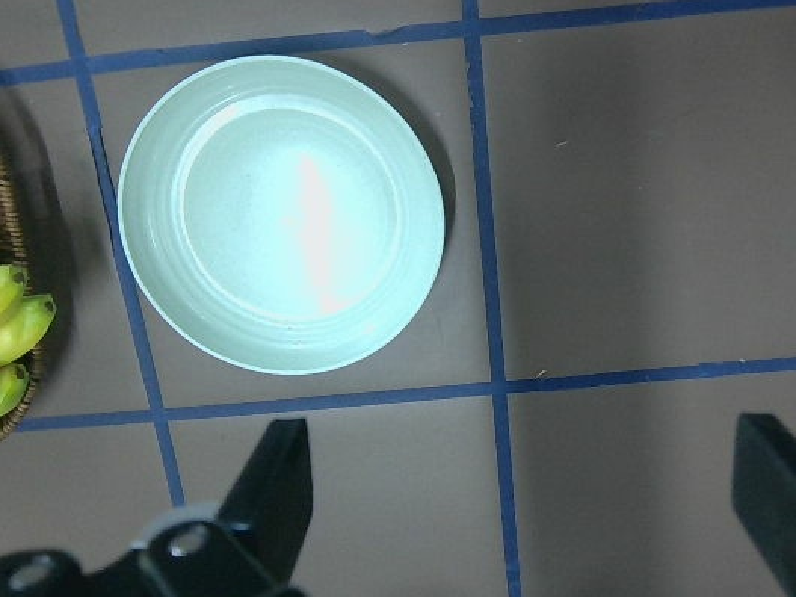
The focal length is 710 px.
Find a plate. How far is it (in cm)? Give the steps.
Position in the image: (281, 209)
Edge pixels: (120, 215), (443, 215)
Apparent span = 443 − 120 = 323 px
Actual span ≈ 19.6 cm
Depth = focal length × actual span / apparent span = 710 × 19.6 / 323 = 43.1 cm
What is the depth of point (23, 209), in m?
0.451
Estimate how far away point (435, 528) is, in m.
0.520
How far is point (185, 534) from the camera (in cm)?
9.9
